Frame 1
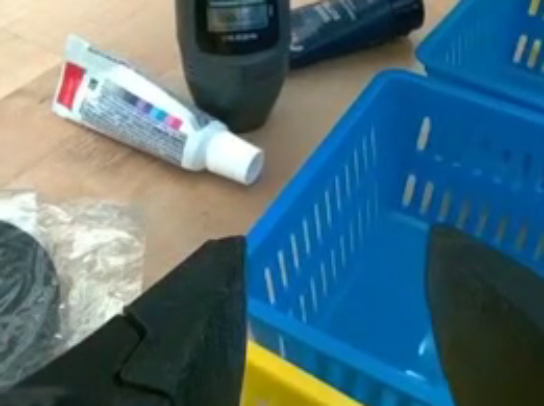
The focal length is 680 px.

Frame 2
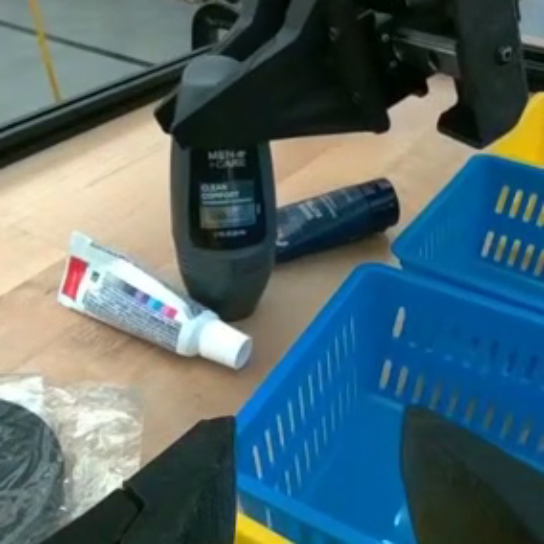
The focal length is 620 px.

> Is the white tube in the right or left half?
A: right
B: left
B
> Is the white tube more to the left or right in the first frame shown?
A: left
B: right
A
